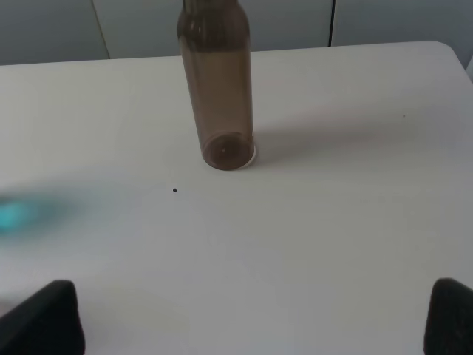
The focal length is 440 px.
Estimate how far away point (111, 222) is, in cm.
46.0
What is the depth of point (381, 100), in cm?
55.0
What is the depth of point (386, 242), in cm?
41.6
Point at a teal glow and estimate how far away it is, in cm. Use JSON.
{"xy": [18, 214], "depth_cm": 47.8}
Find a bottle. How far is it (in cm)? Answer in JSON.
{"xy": [216, 89], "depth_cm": 40.5}
